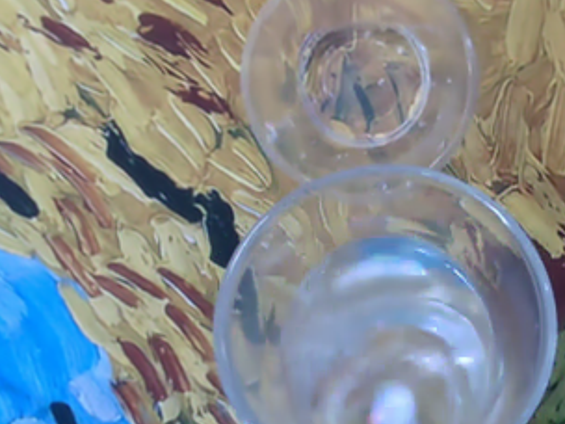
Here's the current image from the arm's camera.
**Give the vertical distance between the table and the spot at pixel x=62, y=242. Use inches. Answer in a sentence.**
The spot at pixel x=62, y=242 is 0.0 inches above the table.

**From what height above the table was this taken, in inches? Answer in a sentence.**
The camera is 14.3 inches above the table.

